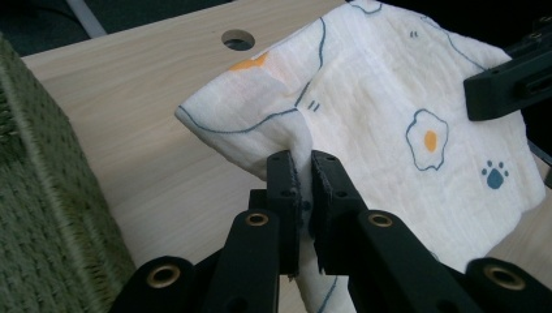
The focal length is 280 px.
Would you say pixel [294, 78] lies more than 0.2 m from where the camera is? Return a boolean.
False

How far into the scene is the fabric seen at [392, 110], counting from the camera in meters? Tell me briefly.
Looks like 0.120 m.

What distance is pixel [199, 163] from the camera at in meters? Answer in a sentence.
That's 0.303 m.

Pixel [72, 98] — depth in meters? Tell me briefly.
Approximately 0.315 m.

